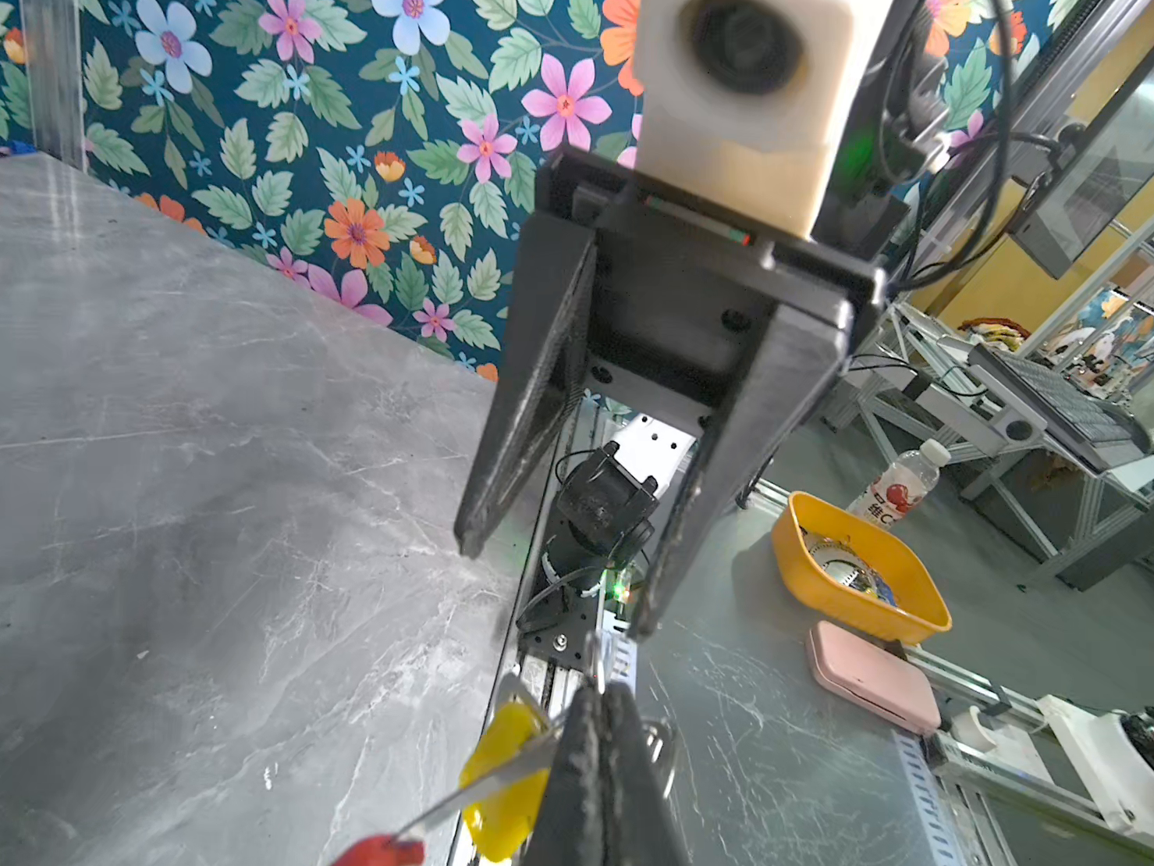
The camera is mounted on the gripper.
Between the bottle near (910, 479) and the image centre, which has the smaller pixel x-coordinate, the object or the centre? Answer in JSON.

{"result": "the centre"}

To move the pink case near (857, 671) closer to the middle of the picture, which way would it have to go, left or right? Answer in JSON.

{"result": "left"}

